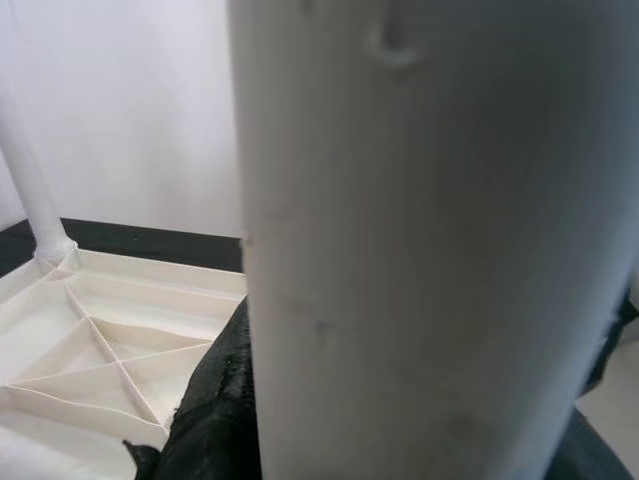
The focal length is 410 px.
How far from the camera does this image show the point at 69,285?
0.457m

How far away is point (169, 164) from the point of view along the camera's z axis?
77.8 centimetres

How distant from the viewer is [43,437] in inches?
11.66

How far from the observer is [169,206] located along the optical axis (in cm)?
81.1

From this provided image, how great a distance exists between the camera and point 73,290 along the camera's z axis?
0.451m

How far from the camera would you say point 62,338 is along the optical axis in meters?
0.392

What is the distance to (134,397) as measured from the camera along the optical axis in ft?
1.094

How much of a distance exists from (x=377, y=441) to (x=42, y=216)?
56.4cm

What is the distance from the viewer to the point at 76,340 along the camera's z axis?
390 mm

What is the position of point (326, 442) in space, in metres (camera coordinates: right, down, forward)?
(0.001, 0.032, 0.064)

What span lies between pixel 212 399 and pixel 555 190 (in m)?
0.059

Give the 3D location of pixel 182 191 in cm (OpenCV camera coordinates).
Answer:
(-27.5, -9.1, 79.4)

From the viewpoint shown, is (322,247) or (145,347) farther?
(145,347)

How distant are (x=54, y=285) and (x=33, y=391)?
0.516ft

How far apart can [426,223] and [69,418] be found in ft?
1.211

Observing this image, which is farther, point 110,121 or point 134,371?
point 110,121

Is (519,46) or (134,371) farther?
(134,371)
